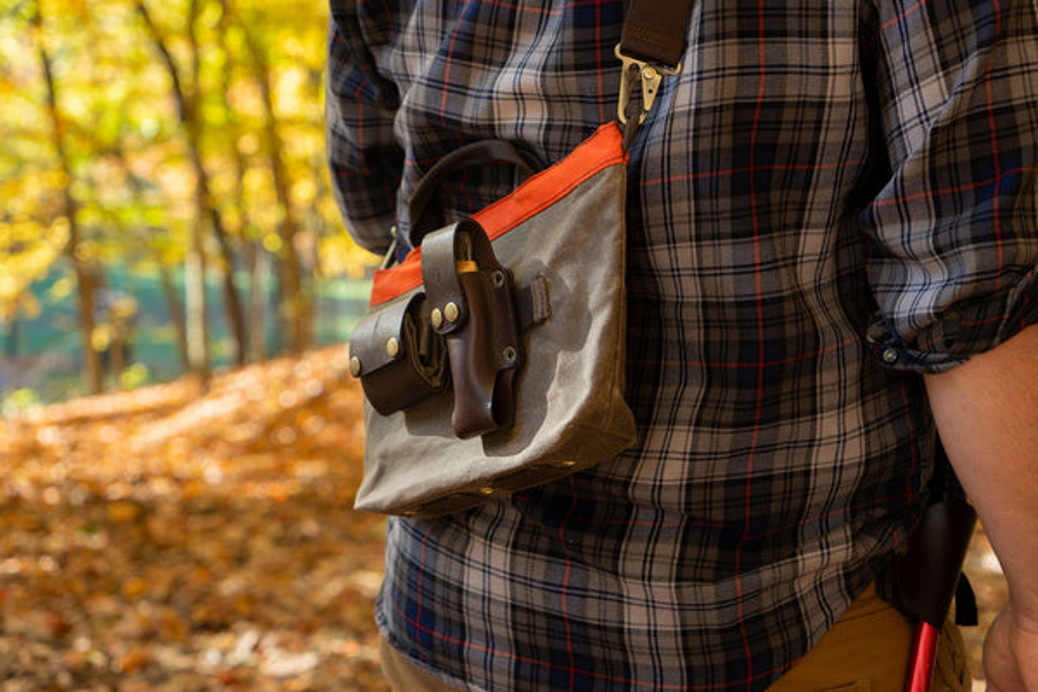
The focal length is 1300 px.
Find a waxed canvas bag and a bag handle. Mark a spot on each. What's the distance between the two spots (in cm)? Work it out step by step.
Waxed canvas bag: pixel (542, 358), depth ≈ 89.9 cm
Bag handle: pixel (454, 166), depth ≈ 98.4 cm
Offset in the image plane ≈ 15.9 cm
Depth offset = 98.4 - 89.9 = 8.5 cm
Total distance = √(offset in the image plane² + depth offset²) = √(15.9² + 8.5²) = 18.0 cm
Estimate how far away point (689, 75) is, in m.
0.882
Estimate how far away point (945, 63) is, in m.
0.847
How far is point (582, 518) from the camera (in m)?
0.961
